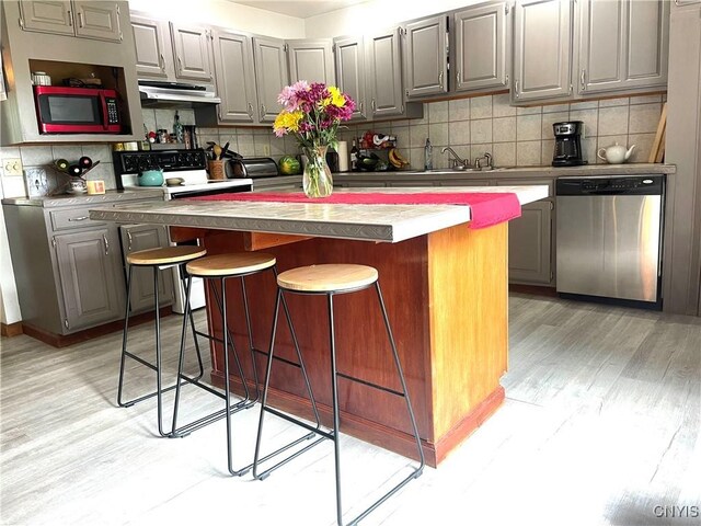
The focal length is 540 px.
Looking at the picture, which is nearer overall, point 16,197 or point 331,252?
point 331,252

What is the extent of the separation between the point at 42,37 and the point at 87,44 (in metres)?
0.28

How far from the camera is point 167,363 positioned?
3080 mm

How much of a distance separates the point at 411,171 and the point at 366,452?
329 centimetres

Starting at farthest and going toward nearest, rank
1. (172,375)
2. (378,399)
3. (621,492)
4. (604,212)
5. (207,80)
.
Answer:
(207,80)
(604,212)
(172,375)
(378,399)
(621,492)

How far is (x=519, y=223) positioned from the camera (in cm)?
408

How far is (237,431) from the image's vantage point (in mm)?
2293

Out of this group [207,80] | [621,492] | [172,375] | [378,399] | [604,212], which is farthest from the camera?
[207,80]

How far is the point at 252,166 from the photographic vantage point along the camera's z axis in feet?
16.0

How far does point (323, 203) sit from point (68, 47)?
2.45m

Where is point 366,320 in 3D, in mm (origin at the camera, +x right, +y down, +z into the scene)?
(60, 219, 2055)

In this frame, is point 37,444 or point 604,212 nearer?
point 37,444

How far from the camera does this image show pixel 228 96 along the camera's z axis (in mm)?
4695

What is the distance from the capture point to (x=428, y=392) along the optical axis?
1.92 meters

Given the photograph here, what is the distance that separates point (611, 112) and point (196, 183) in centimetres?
320

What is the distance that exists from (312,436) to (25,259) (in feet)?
8.30

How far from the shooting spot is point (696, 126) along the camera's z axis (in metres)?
3.30

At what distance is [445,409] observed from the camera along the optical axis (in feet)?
6.52

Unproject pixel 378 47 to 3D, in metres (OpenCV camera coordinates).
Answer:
(0.25, -1.94, 4.87)

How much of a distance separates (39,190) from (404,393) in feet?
10.5

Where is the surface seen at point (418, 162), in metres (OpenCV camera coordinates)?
(0.66, -0.97, 5.21)

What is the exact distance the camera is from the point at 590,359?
2824mm

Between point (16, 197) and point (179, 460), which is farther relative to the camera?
point (16, 197)
